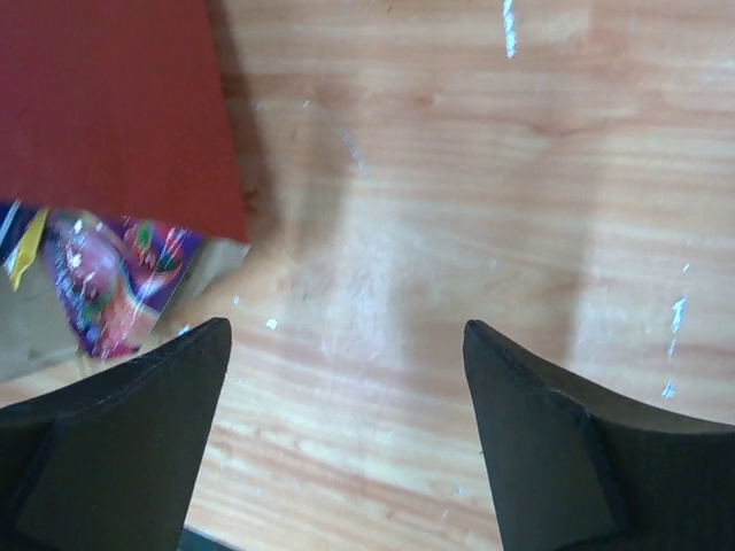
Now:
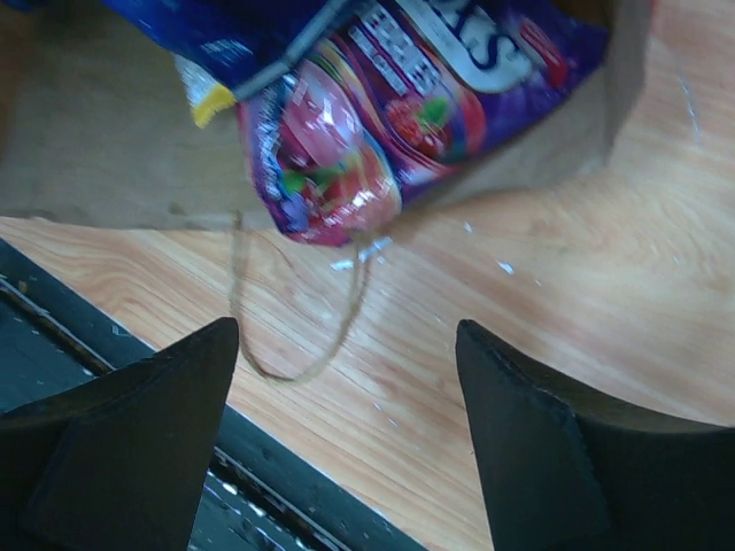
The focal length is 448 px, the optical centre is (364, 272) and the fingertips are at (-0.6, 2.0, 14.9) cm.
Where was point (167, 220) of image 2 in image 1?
[29, 365]
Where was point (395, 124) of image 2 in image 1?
[131, 250]
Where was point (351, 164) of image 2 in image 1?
[114, 289]
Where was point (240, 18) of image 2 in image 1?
out of view
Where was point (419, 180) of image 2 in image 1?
[153, 290]
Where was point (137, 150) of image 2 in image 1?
out of view
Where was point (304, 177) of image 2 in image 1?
[94, 305]
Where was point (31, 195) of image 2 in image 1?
out of view
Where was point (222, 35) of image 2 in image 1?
out of view
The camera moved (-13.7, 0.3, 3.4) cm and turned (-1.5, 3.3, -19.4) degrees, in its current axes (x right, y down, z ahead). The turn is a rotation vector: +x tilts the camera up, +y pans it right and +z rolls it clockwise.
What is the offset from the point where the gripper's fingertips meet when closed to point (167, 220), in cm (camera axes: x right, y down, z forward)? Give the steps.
Match in image 1: (29, 365)
Lens distortion: small
Corrected for the turn = (29, 365) rotated by (1.5, -3.3, 19.4) degrees = (-23, 231)
Shift in x = -23 - 167 = -190 px
Pixels from centre = -23 - 364 = -387 px
Depth = (focal length · move right - pixels from centre · move ahead) / shift = (448 · (-13.7) - (-387) · 3.4) / (-190) = (-6137.6 - (-1315.8)) / (-190) = -4821.8 / (-190) = 25.4 cm
Right of the camera = (x - centre x) · depth / focal length = (167 - 364) · 25.4 / 448 = -11.2 cm
Down from the camera = (y - centre y) · depth / focal length = (220 - 272) · 25.4 / 448 = -2.9 cm
From the fingertips = (right, down, depth) - fingertips = (-11.2, -2.9, 25.4) - (-0.6, 2.0, 14.9) = (-10.6, -4.9, 10.5) cm
Would the fingertips close on that exact spot? no
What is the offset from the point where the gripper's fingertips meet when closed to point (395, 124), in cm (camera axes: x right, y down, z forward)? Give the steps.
Match in image 1: (131, 250)
Lens distortion: small
Corrected for the turn = (131, 250) rotated by (1.5, -3.3, 19.4) degrees = (120, 154)
Shift in x = 120 - 395 = -275 px
Pixels from centre = 120 - 364 = -244 px
Depth = (focal length · move right - pixels from centre · move ahead) / shift = (448 · (-13.7) - (-244) · 3.4) / (-275) = (-6137.6 - (-829.6)) / (-275) = -5308 / (-275) = 19.3 cm
Right of the camera = (x - centre x) · depth / focal length = (395 - 364) · 19.3 / 448 = 1.3 cm
Down from the camera = (y - centre y) · depth / focal length = (124 - 272) · 19.3 / 448 = -6.4 cm
From the fingertips = (right, down, depth) - fingertips = (1.3, -6.4, 19.3) - (-0.6, 2.0, 14.9) = (1.9, -8.4, 4.4) cm
Would the fingertips close on that exact spot? no
